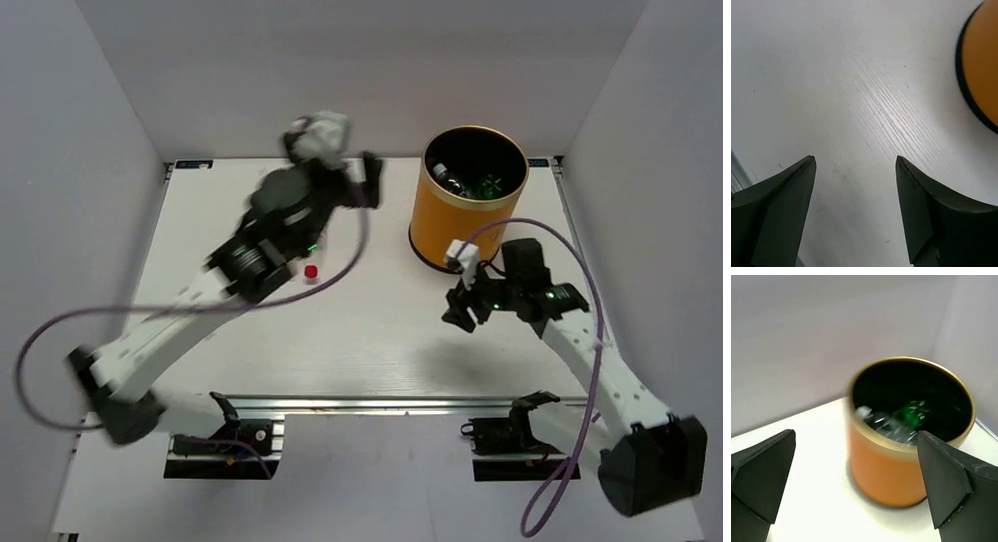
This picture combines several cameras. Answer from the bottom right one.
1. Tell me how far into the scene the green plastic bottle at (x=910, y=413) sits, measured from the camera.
approximately 48.8 centimetres
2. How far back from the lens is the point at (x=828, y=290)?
approximately 47.7 centimetres
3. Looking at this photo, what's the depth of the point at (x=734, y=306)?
approximately 41.0 centimetres
